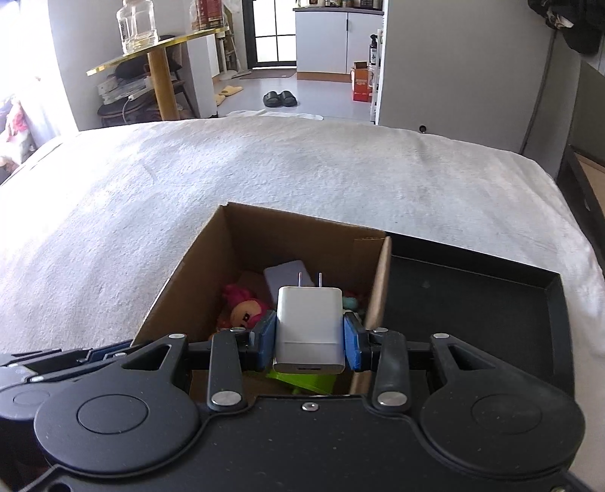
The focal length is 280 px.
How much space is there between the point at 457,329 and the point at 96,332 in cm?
40.9

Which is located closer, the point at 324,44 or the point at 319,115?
the point at 319,115

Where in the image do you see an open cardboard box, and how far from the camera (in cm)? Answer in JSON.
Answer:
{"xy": [303, 227], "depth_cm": 23.4}

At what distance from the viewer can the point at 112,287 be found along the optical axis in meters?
0.297

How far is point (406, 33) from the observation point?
1.012 metres

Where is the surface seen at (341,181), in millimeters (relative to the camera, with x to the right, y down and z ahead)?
(50, -110, 446)

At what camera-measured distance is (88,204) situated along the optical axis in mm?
432

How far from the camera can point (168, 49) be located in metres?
1.034

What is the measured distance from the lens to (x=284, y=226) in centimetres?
23.9

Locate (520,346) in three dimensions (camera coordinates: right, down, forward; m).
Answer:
(0.234, 0.107, 0.236)

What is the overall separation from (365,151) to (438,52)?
1.080m

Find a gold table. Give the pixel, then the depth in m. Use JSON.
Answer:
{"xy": [159, 57], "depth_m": 0.719}

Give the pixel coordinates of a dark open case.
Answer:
(586, 178)

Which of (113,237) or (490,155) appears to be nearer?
(113,237)

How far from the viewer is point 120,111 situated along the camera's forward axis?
1052 mm

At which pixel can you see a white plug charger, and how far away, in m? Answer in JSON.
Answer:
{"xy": [310, 329], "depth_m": 0.123}

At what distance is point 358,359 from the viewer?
0.303 ft

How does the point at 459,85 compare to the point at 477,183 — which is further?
the point at 459,85

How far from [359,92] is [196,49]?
117.5 cm

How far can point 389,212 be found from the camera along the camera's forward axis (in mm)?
393

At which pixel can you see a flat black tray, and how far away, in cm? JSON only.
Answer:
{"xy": [473, 303], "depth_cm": 27.7}

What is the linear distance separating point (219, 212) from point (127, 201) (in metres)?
0.316
